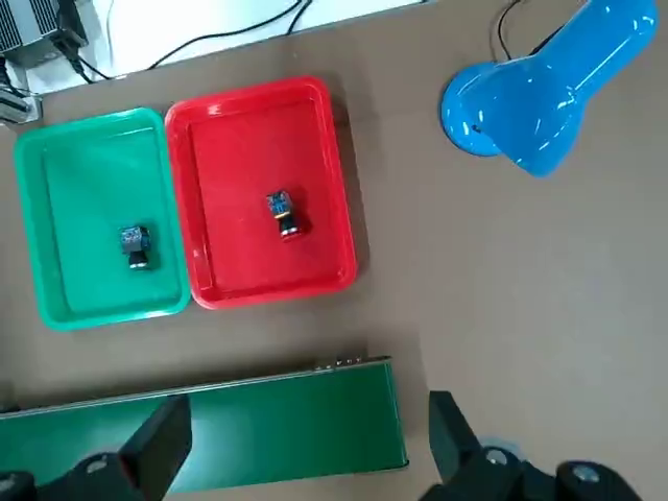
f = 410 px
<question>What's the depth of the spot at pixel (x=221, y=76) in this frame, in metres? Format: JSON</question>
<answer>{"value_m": 0.654}</answer>
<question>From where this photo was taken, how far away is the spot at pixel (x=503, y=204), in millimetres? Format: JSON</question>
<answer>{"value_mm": 620}</answer>
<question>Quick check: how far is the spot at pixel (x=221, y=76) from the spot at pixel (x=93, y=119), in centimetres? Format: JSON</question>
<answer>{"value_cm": 21.5}</answer>
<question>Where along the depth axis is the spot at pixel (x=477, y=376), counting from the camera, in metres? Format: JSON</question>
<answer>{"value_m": 0.628}</answer>
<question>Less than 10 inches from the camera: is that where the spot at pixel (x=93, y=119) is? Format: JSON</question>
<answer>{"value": false}</answer>
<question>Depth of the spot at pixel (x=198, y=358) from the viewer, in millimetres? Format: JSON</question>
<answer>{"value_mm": 667}</answer>
